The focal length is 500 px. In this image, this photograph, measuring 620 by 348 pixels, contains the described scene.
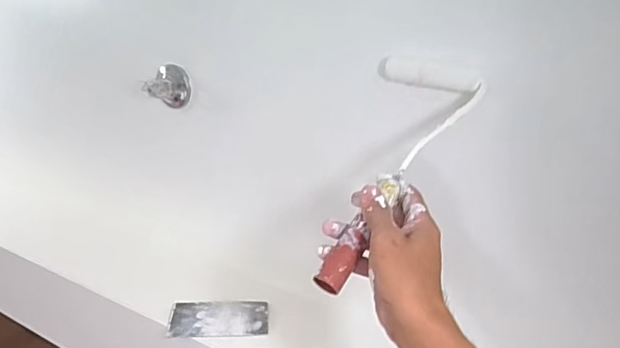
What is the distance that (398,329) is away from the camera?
0.382 metres

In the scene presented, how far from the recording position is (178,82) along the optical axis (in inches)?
31.44

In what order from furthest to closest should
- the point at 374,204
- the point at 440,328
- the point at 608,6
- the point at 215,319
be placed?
the point at 215,319 → the point at 608,6 → the point at 374,204 → the point at 440,328

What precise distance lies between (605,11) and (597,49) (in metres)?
0.047

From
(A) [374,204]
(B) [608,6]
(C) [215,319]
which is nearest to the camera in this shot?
(A) [374,204]

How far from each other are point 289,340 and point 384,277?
1.158 ft

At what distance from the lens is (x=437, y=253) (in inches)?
16.10

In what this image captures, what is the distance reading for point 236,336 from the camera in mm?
702

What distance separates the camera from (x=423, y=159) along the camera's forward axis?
2.760ft

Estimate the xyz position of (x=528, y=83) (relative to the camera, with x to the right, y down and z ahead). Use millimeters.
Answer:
(317, -132, 724)

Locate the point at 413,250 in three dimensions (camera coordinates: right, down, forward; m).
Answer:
(0.081, 0.060, 0.392)

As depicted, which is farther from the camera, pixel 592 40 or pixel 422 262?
pixel 592 40

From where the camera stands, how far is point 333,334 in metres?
0.695

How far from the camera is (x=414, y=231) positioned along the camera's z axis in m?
0.412

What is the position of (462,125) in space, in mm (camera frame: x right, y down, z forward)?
(245, -77, 799)

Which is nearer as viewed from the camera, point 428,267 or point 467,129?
point 428,267

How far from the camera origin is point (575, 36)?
2.155 ft

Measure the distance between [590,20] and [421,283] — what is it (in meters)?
0.470

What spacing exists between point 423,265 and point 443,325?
0.154ft

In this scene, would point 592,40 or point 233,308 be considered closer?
point 592,40

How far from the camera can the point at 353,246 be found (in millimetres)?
430

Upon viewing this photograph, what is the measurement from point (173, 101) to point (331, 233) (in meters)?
0.485

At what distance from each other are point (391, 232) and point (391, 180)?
0.085 m
